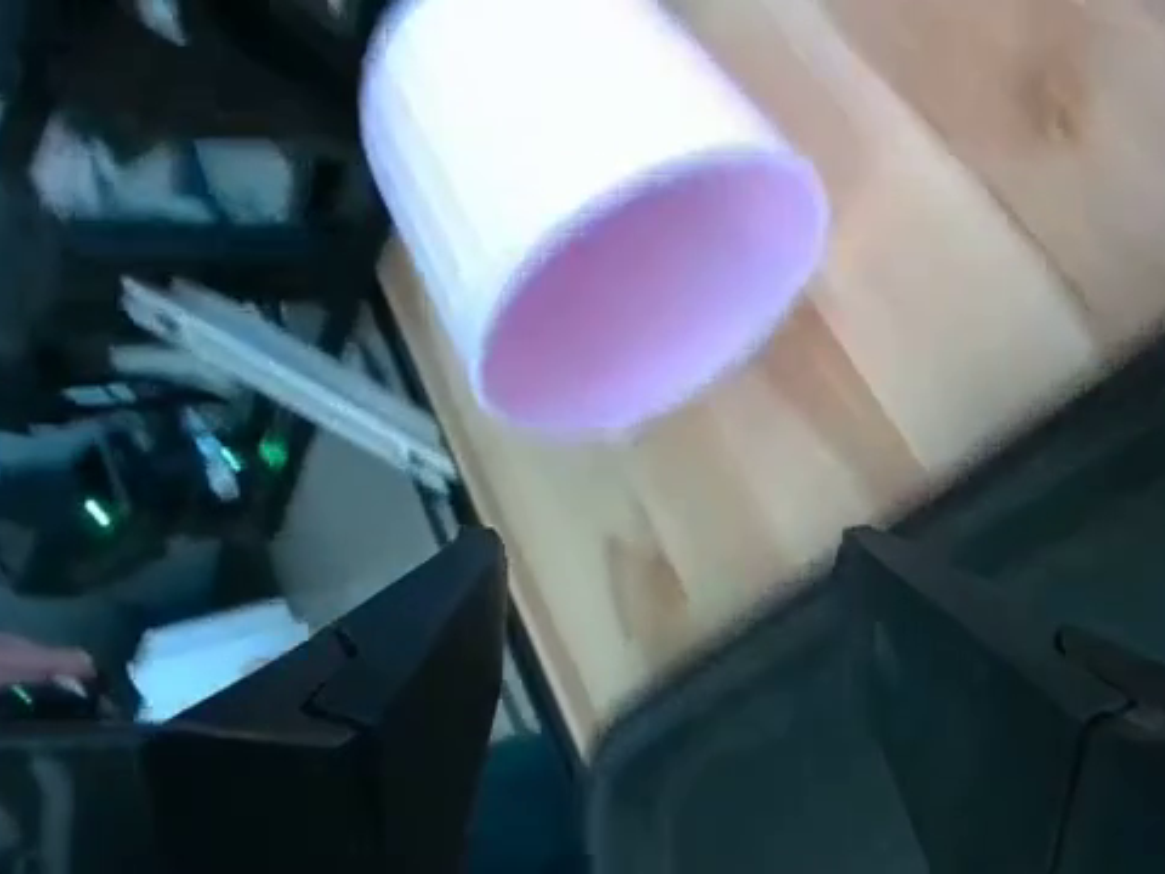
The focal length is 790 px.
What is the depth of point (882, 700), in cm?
9.3
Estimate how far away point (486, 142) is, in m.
0.145
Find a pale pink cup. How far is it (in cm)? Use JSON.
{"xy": [637, 311], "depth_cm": 19.5}
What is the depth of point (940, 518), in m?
0.167
